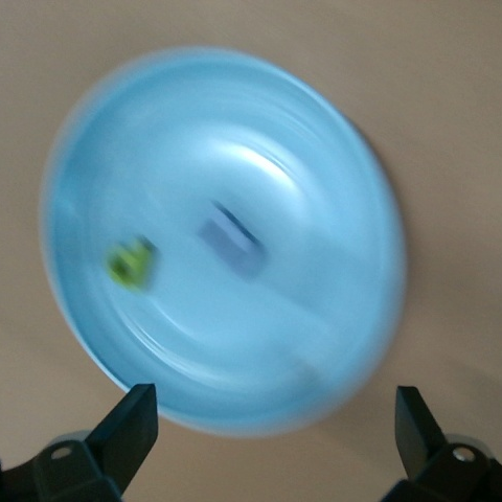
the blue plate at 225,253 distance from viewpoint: 9.0 in
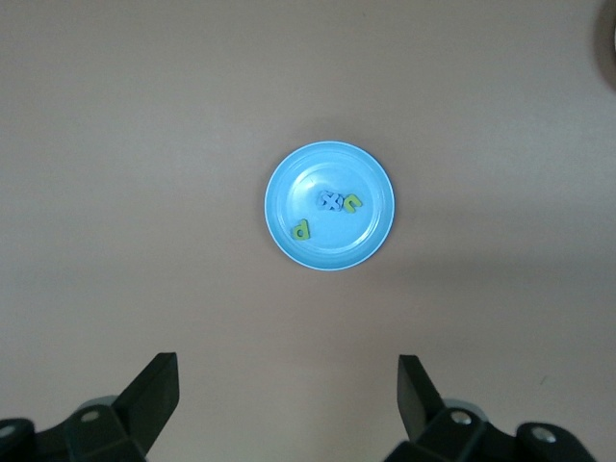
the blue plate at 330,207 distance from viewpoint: 23.3 in
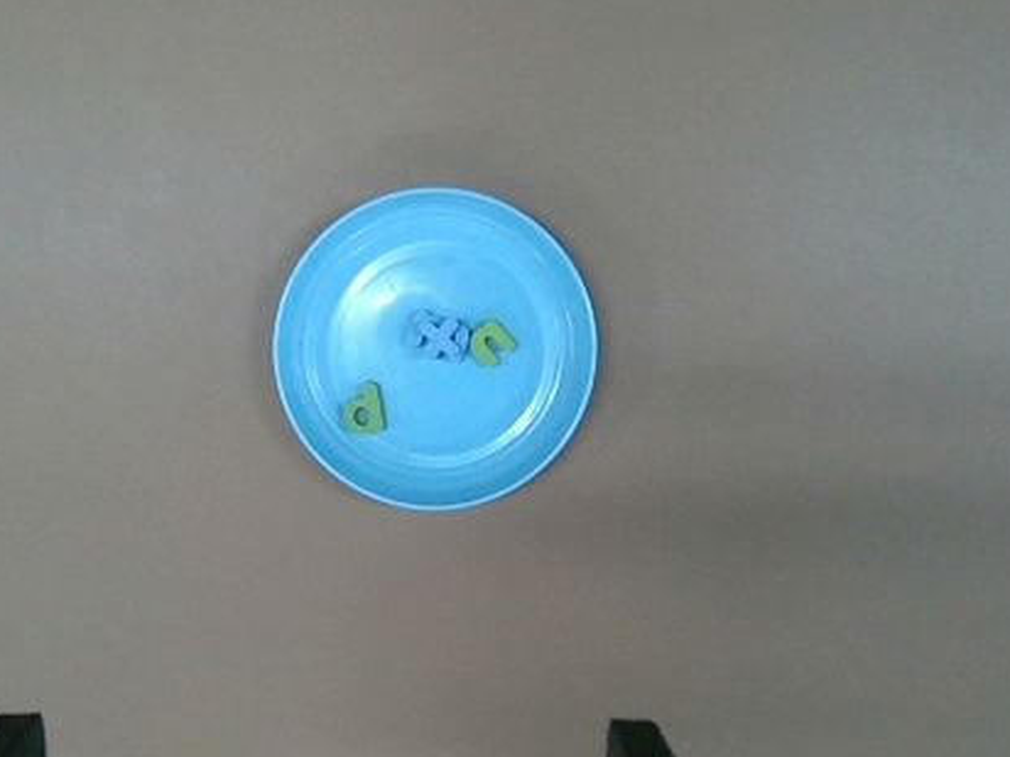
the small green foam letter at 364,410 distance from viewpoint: 24.1 in
